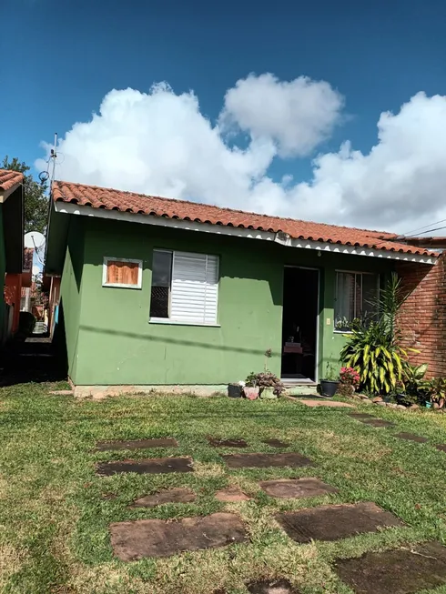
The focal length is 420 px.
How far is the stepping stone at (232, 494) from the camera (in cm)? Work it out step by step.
Opposite edges: (214, 497), (249, 497)
True size ≈ 29.3 cm
Apparent size = 249 - 214 = 35 px
Depth = focal length × true size / apparent size = 420 × 29.3 / 35 = 351.6 cm
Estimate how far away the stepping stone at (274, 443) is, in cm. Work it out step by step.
Opposite edges: (262, 441), (289, 444)
True size ≈ 33.2 cm
Apparent size = √((289 - 262)² + (444 - 441)²) = 27 px
Depth = focal length × true size / apparent size = 420 × 33.2 / 27 = 516.4 cm
